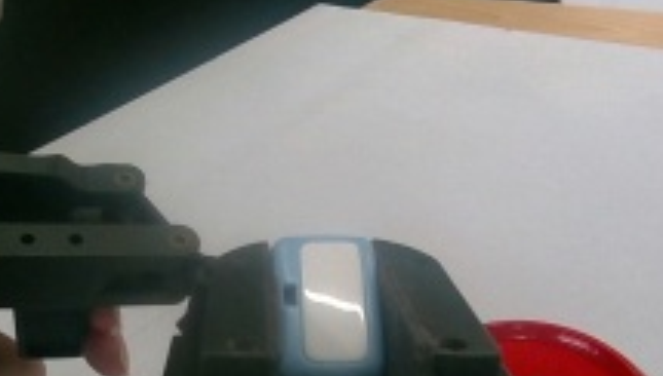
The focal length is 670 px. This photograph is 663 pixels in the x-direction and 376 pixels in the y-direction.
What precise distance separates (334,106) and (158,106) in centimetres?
14.2

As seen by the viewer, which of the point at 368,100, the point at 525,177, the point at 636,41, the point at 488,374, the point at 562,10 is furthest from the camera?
the point at 562,10

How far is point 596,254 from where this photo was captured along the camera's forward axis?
283 millimetres

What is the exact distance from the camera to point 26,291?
0.448 ft

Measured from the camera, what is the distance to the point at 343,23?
1.865 feet

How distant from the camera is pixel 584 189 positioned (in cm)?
32.3

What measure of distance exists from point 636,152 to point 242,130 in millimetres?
229

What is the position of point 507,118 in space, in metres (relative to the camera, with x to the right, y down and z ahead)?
(0.096, -0.037, 0.391)

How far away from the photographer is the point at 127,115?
49.6 cm

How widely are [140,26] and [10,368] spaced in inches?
42.05

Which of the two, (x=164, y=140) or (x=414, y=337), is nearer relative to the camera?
(x=414, y=337)

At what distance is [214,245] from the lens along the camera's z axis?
13.33 inches

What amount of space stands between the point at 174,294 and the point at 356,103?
309mm

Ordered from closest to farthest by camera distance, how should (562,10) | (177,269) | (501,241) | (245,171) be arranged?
(177,269)
(501,241)
(245,171)
(562,10)

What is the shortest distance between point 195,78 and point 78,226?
402 millimetres

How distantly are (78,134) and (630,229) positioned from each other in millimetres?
373

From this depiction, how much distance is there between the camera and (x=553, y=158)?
13.72 inches

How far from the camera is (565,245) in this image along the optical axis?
0.29 m

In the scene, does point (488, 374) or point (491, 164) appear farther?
point (491, 164)

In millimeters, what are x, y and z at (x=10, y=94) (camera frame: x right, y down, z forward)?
(-531, -157, 1081)

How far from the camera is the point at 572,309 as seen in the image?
10.24 inches

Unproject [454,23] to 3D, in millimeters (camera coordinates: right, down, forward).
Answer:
(89, -120, 524)

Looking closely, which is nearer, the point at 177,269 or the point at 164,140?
the point at 177,269
